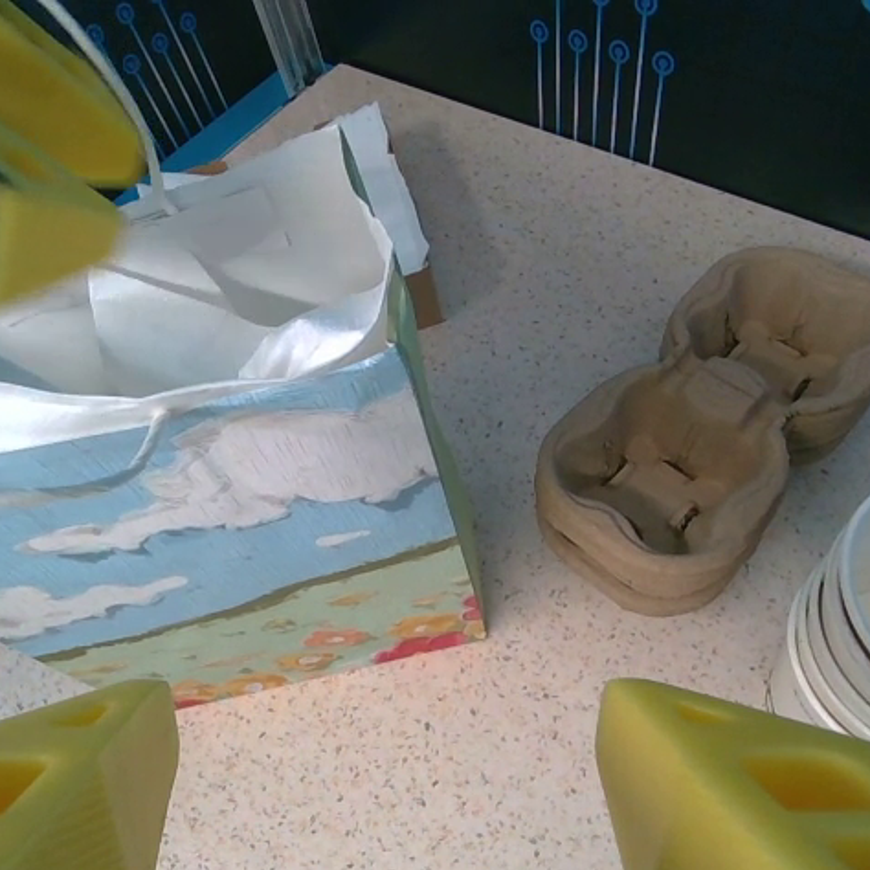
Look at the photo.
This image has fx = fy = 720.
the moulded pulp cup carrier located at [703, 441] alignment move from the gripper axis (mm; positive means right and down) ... [166, 87]
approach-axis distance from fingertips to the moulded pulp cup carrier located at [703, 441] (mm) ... 263
